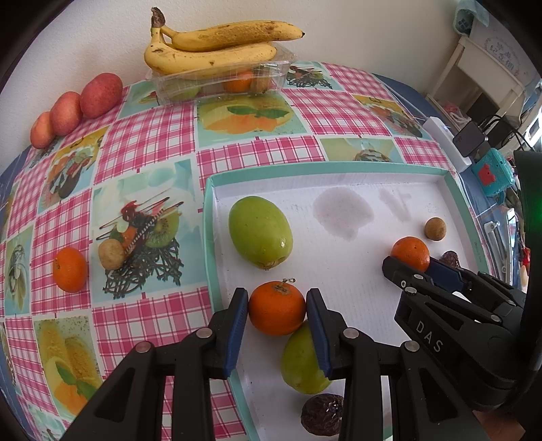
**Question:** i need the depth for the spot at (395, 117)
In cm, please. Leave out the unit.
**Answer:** 25.4

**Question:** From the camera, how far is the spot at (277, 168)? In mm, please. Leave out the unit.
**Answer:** 151

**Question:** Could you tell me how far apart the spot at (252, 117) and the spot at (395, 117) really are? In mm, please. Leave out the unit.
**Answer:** 235

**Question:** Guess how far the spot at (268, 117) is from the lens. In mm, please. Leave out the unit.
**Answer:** 203

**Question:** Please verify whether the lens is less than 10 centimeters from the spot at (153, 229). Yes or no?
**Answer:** no

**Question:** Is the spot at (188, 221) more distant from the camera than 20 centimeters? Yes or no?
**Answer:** no

